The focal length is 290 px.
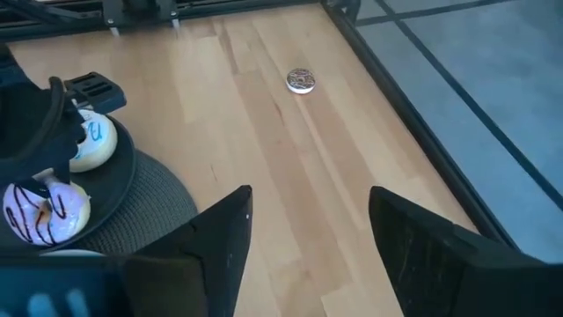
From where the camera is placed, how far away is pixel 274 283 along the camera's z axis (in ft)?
1.07

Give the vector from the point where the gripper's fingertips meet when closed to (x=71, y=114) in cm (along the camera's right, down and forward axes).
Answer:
(-18.2, -5.4, 12.1)

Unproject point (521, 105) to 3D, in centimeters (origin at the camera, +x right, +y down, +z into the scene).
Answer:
(155.8, -33.7, 182.8)

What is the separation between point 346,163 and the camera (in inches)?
16.62

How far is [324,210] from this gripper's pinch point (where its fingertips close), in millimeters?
280

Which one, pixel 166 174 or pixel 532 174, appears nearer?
pixel 166 174

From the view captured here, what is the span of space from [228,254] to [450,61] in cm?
238.0

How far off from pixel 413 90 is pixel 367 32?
59.9 centimetres

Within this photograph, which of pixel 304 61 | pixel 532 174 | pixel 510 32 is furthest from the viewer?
pixel 510 32

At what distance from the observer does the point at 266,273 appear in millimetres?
332

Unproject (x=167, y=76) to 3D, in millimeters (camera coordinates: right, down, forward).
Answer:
(-190, -136, 476)

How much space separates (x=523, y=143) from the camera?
1.67m

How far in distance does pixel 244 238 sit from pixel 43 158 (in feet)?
0.77

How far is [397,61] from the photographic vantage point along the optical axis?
6.427 ft

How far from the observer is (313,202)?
38.4 centimetres

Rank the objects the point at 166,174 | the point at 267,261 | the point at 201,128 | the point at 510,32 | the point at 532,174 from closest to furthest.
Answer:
the point at 267,261, the point at 166,174, the point at 201,128, the point at 532,174, the point at 510,32

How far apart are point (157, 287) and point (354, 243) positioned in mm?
347

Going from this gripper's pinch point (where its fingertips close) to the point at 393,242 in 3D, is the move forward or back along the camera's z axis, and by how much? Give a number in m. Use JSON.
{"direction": "back", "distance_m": 0.023}

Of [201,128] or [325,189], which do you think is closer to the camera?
[325,189]

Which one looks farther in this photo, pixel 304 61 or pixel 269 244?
pixel 304 61

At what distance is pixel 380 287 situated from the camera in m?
0.34

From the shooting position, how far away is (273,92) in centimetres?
48.2

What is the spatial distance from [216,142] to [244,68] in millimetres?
162

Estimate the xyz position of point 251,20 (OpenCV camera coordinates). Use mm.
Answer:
(-61, -277, 576)

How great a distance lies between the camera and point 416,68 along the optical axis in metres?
1.94

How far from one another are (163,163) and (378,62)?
0.41 metres

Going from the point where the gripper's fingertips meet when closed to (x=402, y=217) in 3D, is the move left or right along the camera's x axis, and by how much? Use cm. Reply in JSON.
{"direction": "right", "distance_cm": 2.4}
